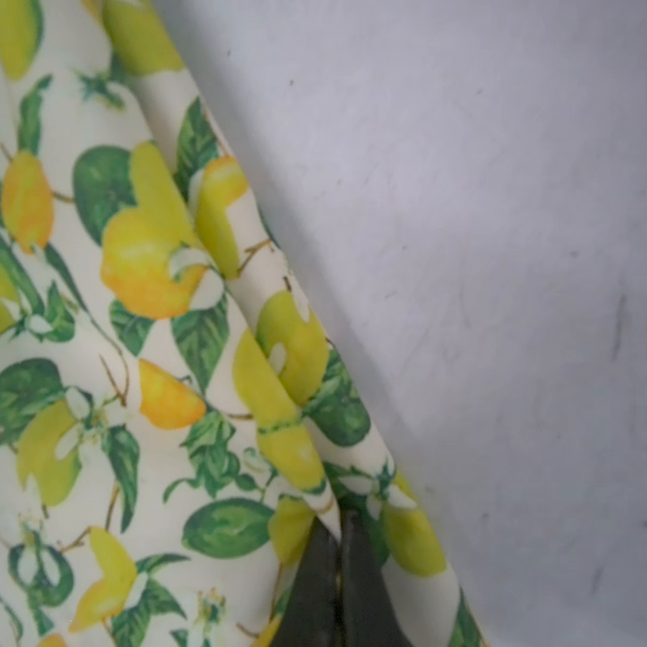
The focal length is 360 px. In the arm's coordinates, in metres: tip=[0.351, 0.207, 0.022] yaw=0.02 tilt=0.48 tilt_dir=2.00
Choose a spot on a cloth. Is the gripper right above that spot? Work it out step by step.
Cloth: at (105, 429)
Spot straight below the gripper: (339, 510)
Gap right in the picture ≈ -0.064 m
Gap up in the picture ≈ 0.022 m
Picture right, in the arm's axes = (cos(yaw), sin(yaw)) = (cos(0.02), sin(0.02)) = (1.000, 0.020)
Picture up, in the arm's axes = (-sin(yaw), cos(yaw)) = (-0.020, 1.000)
Move = gap right × picture right + gap up × picture up = -0.064 × (1.000, 0.020) + 0.022 × (-0.020, 1.000) = (-0.064, 0.021) m
Target = tip + move = (0.351, 0.207) + (-0.064, 0.021) = (0.287, 0.228) m
Length of the move = √((-0.064)² + 0.021²) = 0.067 m
Lined up (within 0.02 m)? 0.067 ≥ 0.02, so no
